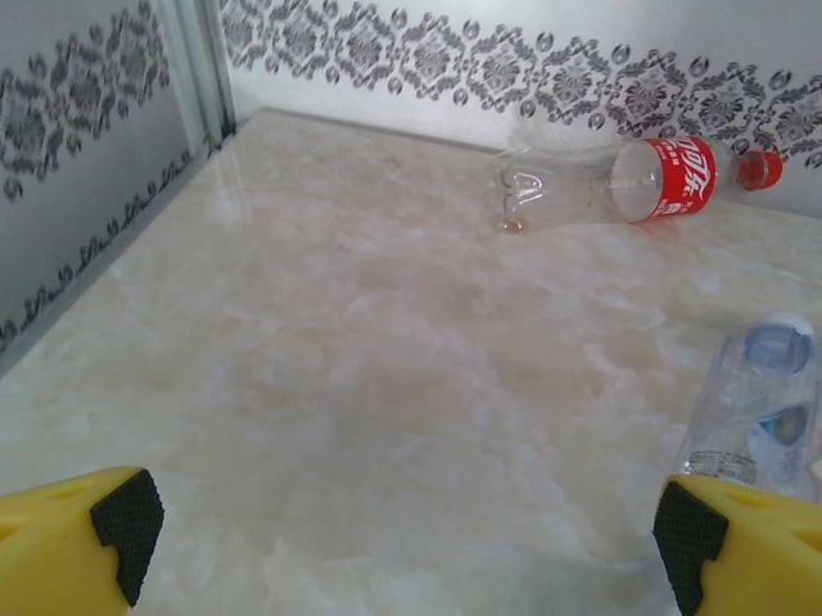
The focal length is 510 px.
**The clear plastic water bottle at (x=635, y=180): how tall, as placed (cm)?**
6.3 cm.

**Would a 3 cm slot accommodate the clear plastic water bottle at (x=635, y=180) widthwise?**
No.

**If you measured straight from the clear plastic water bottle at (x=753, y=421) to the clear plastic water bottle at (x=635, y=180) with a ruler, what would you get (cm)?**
18.8 cm.

